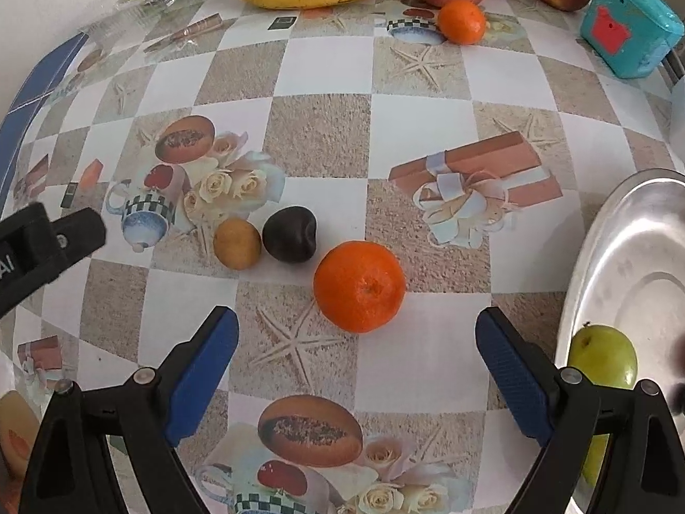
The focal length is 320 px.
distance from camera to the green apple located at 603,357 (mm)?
100 mm.
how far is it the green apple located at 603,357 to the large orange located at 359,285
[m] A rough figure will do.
0.12 m.
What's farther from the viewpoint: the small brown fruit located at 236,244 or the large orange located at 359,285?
The small brown fruit.
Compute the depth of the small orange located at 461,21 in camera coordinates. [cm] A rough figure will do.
18 cm.
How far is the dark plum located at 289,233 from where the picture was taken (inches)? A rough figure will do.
6 in.
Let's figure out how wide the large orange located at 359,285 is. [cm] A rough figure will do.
4 cm.
